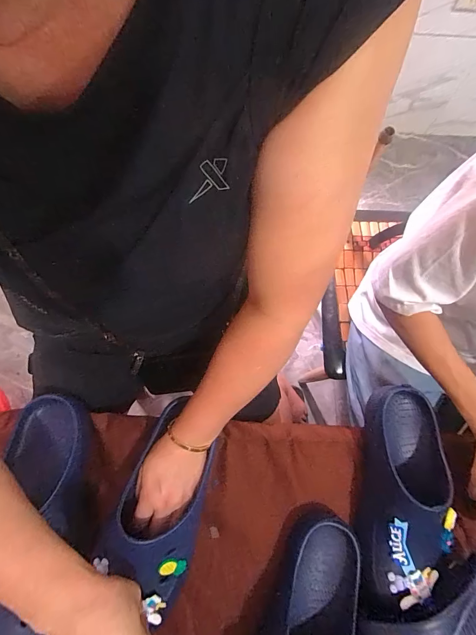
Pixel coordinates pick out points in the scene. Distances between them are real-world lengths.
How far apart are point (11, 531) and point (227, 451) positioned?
0.273 meters

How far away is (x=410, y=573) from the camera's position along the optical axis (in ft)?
1.229

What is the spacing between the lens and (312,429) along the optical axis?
1.566 feet

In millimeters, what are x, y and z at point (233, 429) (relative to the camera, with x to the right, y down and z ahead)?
(-6, 170, 486)

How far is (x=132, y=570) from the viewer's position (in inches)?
14.22

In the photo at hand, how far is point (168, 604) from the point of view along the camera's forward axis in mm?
382

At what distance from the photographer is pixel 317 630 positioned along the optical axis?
0.380 metres

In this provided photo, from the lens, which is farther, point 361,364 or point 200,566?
point 361,364

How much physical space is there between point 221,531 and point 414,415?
0.318 m

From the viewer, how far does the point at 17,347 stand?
1133 mm

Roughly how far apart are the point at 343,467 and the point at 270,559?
0.519 ft

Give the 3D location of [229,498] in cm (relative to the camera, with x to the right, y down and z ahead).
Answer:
(-1.3, 25.9, 45.5)

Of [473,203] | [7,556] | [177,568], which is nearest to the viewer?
[7,556]

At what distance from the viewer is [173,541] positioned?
37.9cm

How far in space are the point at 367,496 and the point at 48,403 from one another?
0.458 m

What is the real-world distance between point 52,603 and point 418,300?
50.0 cm

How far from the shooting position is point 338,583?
398 millimetres

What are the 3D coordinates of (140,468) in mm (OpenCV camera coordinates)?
(-122, 189, 401)

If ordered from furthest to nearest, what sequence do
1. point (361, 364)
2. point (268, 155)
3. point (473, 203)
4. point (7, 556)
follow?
1. point (361, 364)
2. point (473, 203)
3. point (7, 556)
4. point (268, 155)

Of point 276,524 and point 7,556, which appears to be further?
point 276,524

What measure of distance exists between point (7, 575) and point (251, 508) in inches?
11.47

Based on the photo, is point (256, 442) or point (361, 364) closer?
point (256, 442)

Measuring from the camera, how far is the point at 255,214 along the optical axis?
251 mm
